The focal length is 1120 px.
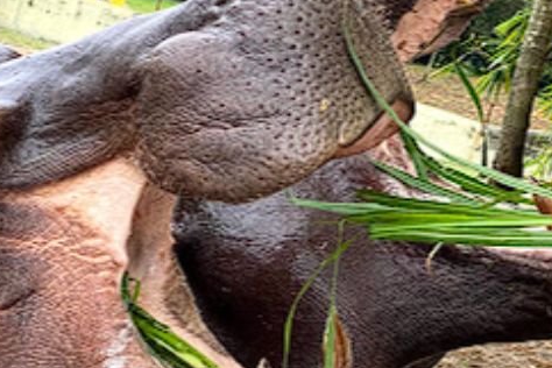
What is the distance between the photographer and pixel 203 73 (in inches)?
29.9

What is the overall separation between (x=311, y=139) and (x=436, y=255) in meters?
0.28

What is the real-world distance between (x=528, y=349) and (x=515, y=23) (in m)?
1.12

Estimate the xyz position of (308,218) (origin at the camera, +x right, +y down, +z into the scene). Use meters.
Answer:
(0.03, 0.03, 1.01)

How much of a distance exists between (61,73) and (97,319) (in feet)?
0.67

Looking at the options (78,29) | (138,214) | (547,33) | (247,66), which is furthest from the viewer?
(78,29)

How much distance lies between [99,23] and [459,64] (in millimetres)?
3947

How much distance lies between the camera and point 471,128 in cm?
398

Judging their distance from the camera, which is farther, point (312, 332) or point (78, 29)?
point (78, 29)

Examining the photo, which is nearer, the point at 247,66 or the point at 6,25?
the point at 247,66

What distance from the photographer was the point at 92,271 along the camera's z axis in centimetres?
83

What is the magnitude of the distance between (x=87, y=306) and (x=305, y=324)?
0.84 feet

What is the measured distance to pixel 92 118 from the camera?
850 millimetres

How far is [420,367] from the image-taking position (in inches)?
42.6

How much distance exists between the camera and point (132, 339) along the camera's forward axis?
81 cm

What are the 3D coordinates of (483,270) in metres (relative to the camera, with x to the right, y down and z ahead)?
(0.18, 0.08, 0.97)

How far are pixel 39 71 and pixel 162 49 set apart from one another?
0.18 meters

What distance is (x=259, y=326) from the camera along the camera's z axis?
1021 millimetres

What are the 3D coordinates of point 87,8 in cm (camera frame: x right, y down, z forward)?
(-91, -85, 549)

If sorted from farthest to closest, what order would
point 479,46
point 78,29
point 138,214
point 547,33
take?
point 78,29 → point 547,33 → point 479,46 → point 138,214

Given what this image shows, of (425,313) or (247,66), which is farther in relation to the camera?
(425,313)

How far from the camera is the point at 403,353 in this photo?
3.35 ft

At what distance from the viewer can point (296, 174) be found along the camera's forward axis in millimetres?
757
